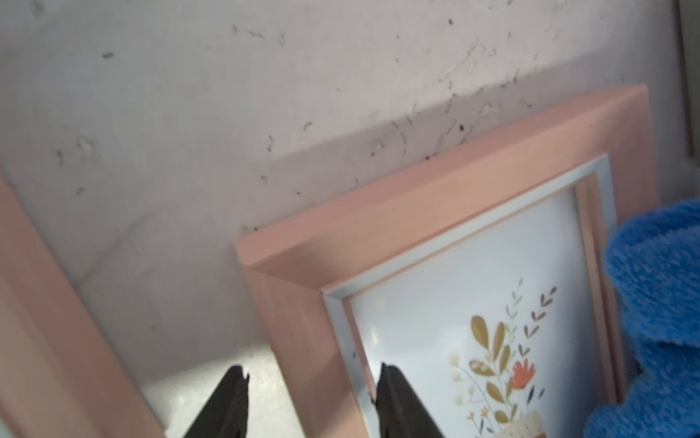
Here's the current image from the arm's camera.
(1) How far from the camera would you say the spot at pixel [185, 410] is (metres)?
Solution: Around 0.104 m.
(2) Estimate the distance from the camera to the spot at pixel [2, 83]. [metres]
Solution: Around 0.072 m.
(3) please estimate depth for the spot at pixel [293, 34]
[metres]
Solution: Around 0.094 m.
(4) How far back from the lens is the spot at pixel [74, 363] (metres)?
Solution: Around 0.080 m.
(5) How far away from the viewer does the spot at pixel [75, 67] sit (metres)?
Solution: Around 0.077 m.
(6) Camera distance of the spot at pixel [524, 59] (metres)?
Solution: Around 0.124 m.
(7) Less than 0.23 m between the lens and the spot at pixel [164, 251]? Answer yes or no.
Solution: Yes.
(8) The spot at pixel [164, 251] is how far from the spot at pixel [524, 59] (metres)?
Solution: Around 0.133 m.
